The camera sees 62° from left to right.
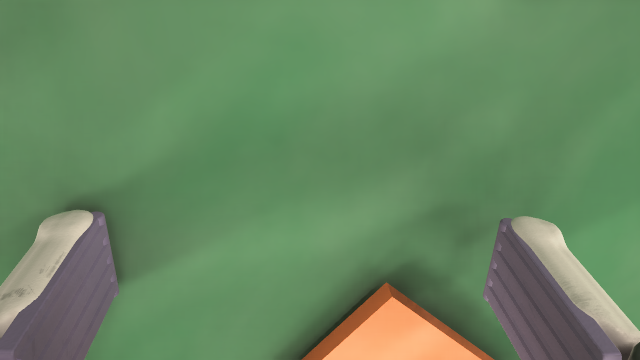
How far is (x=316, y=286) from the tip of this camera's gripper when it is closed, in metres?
0.018

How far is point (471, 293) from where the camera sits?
0.519 ft

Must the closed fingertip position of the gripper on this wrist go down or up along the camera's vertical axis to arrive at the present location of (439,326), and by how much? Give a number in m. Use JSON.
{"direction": "down", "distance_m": 0.023}

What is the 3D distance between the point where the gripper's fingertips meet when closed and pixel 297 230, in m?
0.007

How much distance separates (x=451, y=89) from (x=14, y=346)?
0.103 meters

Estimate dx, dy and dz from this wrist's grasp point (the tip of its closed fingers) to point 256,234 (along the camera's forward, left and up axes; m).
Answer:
(0.003, 0.013, 0.004)

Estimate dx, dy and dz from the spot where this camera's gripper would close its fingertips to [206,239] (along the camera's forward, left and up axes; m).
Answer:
(0.001, 0.026, 0.003)

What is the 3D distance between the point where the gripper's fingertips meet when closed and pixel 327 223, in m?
0.009

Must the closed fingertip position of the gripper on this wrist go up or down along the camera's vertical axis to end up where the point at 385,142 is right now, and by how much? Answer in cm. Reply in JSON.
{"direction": "up", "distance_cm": 2.7}

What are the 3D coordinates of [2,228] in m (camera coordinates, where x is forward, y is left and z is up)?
(0.127, 0.075, -0.012)

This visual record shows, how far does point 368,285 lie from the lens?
0.151 m

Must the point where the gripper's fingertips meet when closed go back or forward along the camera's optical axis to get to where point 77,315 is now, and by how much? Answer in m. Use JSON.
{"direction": "back", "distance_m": 0.022}

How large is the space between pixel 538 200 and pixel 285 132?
73mm

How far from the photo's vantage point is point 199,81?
0.118 metres

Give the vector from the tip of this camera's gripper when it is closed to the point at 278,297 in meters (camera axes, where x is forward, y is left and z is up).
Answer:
(0.013, 0.009, -0.015)

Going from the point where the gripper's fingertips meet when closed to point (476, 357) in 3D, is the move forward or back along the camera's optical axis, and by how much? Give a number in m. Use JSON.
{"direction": "forward", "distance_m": 0.020}

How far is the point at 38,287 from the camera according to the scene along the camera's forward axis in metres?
0.102

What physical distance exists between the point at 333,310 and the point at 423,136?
0.187 ft

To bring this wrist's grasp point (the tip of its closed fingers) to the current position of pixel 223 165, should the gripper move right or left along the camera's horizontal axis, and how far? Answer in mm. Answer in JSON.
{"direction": "left", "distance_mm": 20}

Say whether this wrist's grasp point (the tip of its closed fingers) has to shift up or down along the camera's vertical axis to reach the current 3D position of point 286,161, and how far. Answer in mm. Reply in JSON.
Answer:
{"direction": "up", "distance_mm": 22}
